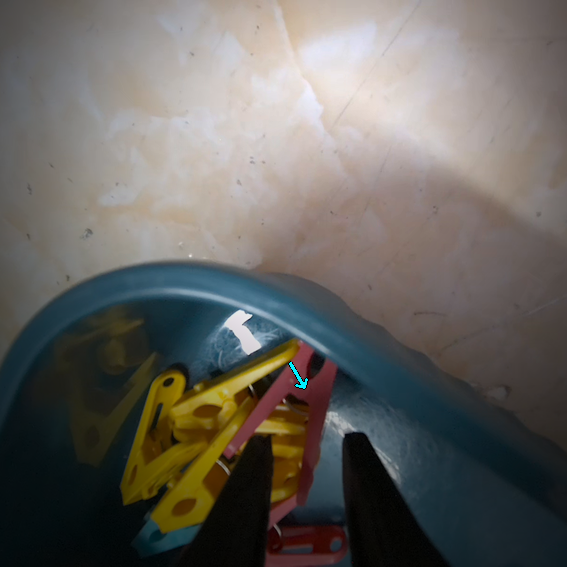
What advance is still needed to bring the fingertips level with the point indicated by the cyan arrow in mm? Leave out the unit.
13
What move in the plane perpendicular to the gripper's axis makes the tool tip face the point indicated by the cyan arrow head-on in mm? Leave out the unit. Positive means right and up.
0, 15
